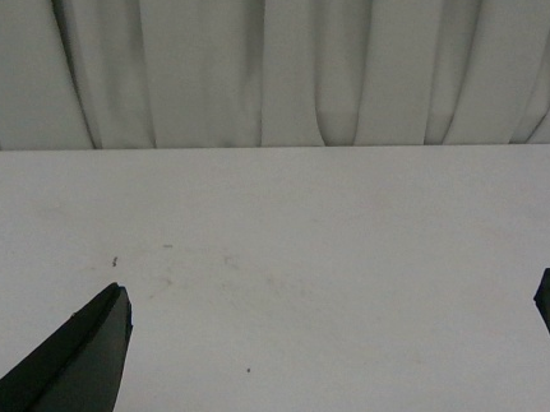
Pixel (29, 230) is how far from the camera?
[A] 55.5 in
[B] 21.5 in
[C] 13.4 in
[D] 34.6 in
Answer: B
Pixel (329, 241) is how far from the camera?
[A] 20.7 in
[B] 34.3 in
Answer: A
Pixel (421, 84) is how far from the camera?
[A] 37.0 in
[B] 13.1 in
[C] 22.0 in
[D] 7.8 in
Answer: C
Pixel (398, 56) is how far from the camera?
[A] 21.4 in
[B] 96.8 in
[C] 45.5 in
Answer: A
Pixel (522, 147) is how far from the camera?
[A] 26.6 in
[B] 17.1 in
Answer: A
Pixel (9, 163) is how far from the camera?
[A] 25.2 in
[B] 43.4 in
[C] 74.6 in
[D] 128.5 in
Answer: A
